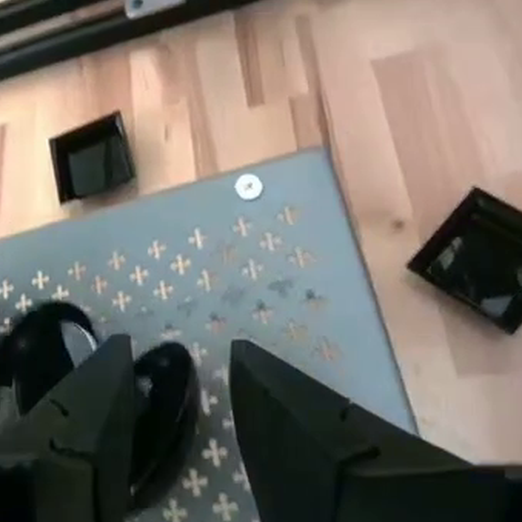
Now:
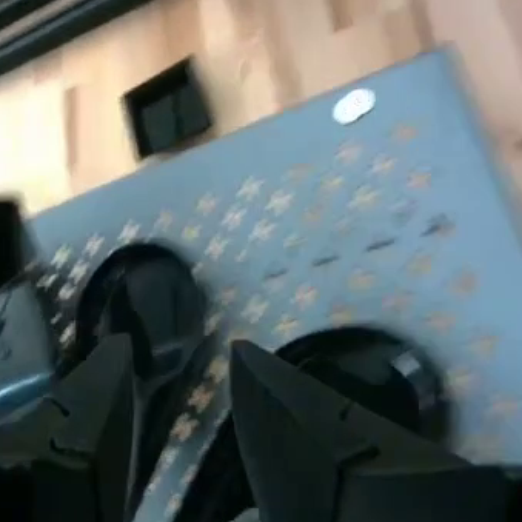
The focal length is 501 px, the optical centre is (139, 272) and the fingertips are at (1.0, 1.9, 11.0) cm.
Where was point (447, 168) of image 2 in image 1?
[322, 251]
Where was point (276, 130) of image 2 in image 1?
[185, 199]
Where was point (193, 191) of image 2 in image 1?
[105, 247]
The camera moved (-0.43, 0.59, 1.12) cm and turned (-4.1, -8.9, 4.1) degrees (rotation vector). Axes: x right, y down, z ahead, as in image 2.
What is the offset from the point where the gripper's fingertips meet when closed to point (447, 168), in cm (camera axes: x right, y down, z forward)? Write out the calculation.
In image 1: (322, 251)
Lens distortion: small, but the shift is too small to rely on once the turn is undone
Depth ≈ 14.1 cm
Right of the camera ≈ 8.8 cm
Down from the camera ≈ -3.0 cm
From the fingertips = (right, down, depth) - fingertips = (8.8, -3.0, 14.1) - (1.0, 1.9, 11.0) = (7.8, -4.9, 3.1) cm
Between the fingers? no
